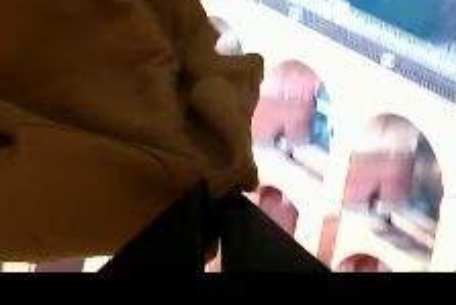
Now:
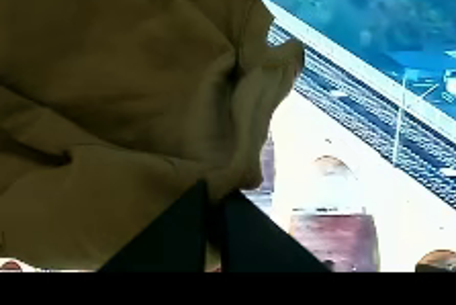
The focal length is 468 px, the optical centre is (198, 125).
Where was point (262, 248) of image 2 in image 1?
on the gripper
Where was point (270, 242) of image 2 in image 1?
on the gripper
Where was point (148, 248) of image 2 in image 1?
on the gripper
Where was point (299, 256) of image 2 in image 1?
on the gripper
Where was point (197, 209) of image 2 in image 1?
on the gripper
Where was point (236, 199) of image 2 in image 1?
on the gripper
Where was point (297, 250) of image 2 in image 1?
on the gripper
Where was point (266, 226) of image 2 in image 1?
on the gripper
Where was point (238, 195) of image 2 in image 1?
on the gripper
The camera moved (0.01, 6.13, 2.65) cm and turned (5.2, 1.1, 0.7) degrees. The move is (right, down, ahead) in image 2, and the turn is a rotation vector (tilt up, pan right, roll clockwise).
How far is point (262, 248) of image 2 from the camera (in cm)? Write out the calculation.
Same point in image 1: it moves with the camera, so can't triangulate
Depth by eye: about 10.9 cm
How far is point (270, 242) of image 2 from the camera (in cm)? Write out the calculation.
Same point in image 1: it moves with the camera, so can't triangulate
Depth by eye: about 11.2 cm
